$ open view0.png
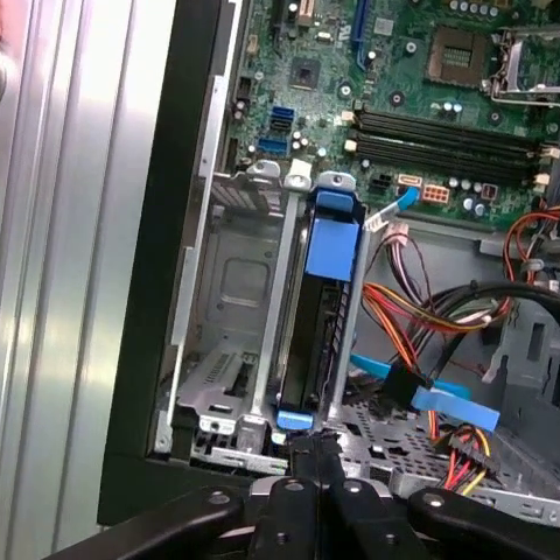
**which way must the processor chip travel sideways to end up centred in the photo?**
left

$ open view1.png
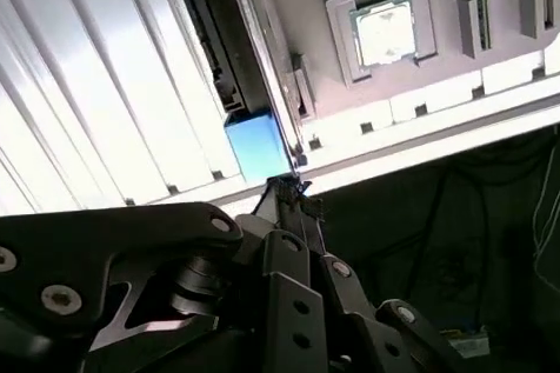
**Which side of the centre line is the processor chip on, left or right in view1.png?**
right

